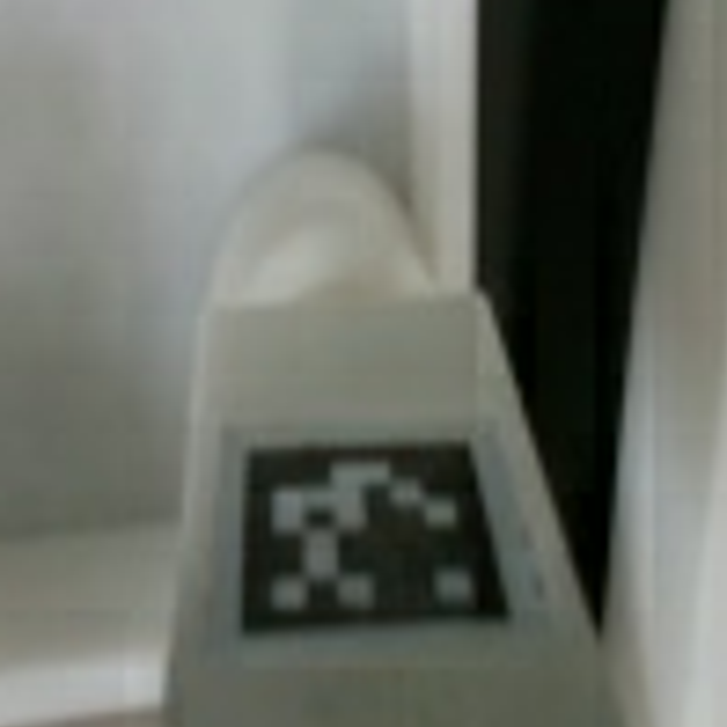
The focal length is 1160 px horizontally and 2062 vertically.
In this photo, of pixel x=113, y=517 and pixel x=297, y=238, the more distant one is pixel x=113, y=517.
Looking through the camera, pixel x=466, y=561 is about 8.1 centimetres away.
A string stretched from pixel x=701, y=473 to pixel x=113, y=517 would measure 7.9 centimetres.
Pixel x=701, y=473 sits 14.6 centimetres from the camera.
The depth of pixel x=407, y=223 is 15.4 centimetres.
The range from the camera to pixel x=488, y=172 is 16.4 centimetres.
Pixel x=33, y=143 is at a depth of 15.5 centimetres.
